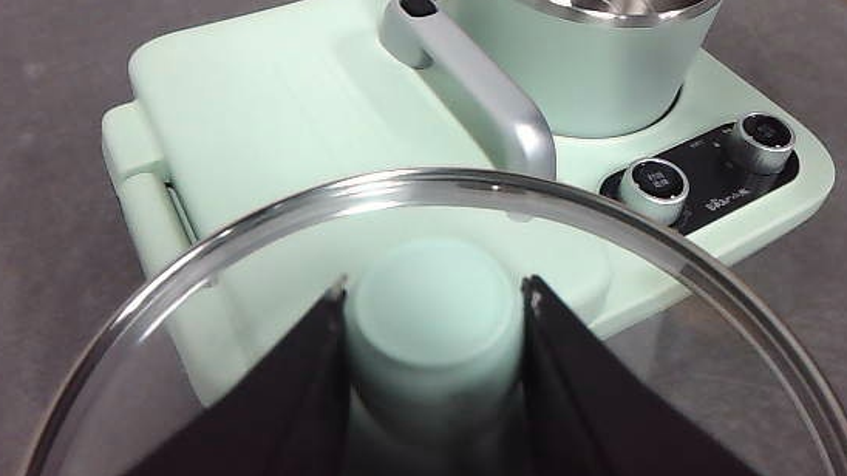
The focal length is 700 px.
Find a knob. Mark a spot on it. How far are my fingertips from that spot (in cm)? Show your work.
Where the fingertips would meet: pixel (440, 305), depth ~ 12.3 cm
Knob: pixel (651, 186), depth ~ 35.9 cm
Ahead = object depth - fingertip depth = 35.9 - 12.3 = 23.6 cm
Right of the fingertips ~ 11.0 cm
Down from the fingertips ~ -0.4 cm
Total distance = sqrt(ahead**2 + right**2 + down**2) = sqrt(23.6**2 + 11.0**2 + (-0.4)**2) = 26.0 cm
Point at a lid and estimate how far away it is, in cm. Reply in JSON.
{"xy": [721, 359], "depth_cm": 16.4}
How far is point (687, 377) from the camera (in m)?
0.17
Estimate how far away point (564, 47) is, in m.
0.37
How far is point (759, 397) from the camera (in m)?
0.15
